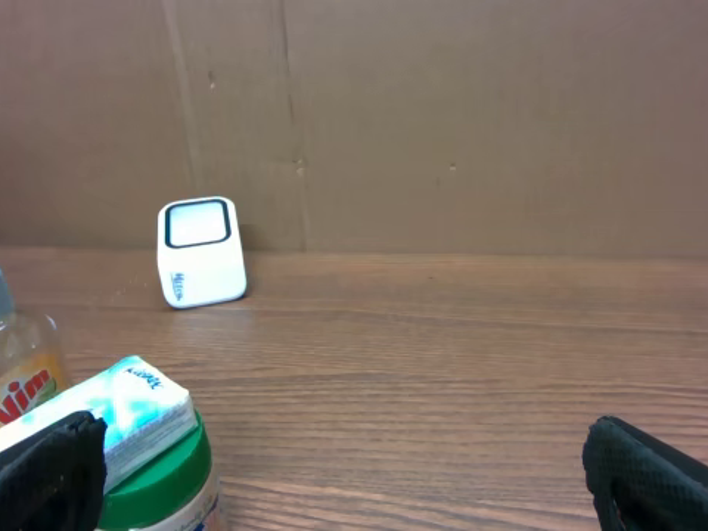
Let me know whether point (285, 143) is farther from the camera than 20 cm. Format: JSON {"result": true}
